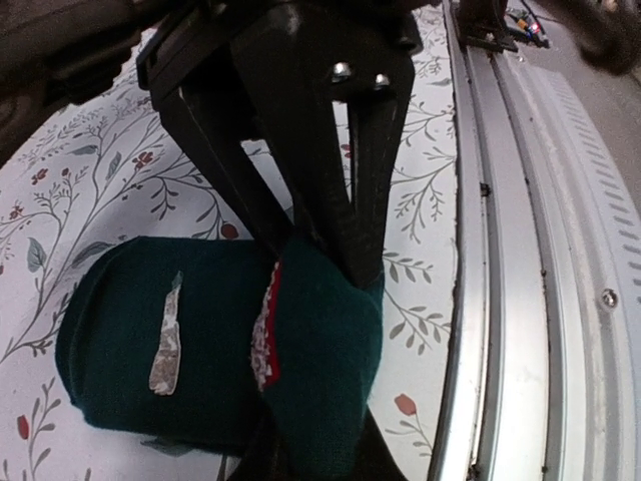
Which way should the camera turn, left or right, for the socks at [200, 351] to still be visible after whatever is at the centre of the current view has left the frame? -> Left.
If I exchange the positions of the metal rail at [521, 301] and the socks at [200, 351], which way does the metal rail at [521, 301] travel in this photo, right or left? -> Left.
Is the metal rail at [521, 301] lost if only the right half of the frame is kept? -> No.
